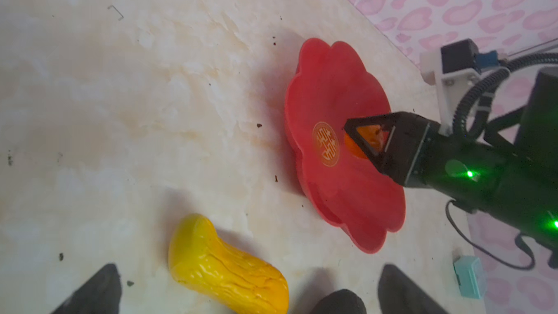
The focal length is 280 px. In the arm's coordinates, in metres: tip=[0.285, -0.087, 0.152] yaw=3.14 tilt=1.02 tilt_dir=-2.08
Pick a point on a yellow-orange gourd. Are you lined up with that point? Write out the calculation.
Yellow-orange gourd: at (214, 269)
Going straight down, the gripper lands at: (117, 260)
Offset right in the picture ~ 0.054 m
Offset up in the picture ~ -0.006 m
Picture right, in the arm's axes = (cos(yaw), sin(yaw)) = (cos(3.14), sin(3.14)) = (-1.000, 0.002)
Picture up, in the arm's axes = (-sin(yaw), cos(yaw)) = (-0.002, -1.000)
Move = offset right * picture right + offset up * picture up = 0.054 * (-1.000, 0.002) + (-0.006) * (-0.002, -1.000) = (-0.054, 0.006) m
New position = tip + move = (0.285, -0.087) + (-0.054, 0.006) = (0.231, -0.081) m
Distance to move = sqrt((-0.054)**2 + 0.006**2) = 0.054 m
Lined up (within 0.02 m)? 0.054 >= 0.02, so no
